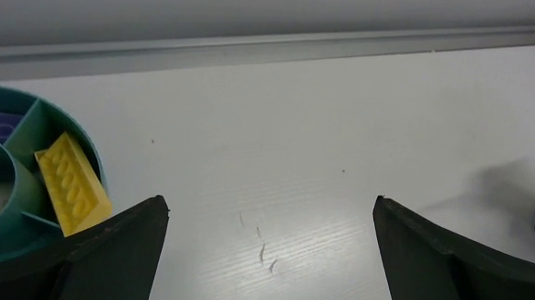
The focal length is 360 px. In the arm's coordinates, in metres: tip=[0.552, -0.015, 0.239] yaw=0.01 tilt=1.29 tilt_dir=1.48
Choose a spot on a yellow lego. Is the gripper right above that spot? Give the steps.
Yellow lego: pixel (81, 203)
Going straight down, the gripper lands at: (203, 269)
Error right in the image ≈ -0.093 m
Error up in the image ≈ 0.026 m
Image right, in the arm's axes = (cos(yaw), sin(yaw)) = (cos(0.01), sin(0.01)) = (1.000, 0.010)
Image up, in the arm's axes = (-sin(yaw), cos(yaw)) = (-0.010, 1.000)
Move = error right · image right + error up · image up = -0.093 · (1.000, 0.010) + 0.026 · (-0.010, 1.000) = (-0.093, 0.025) m
Target = tip + move = (0.552, -0.015) + (-0.093, 0.025) = (0.459, 0.010) m
Distance to move = √((-0.093)² + 0.025²) = 0.096 m
Lined up (within 0.02 m)? 0.096 ≥ 0.02, so no
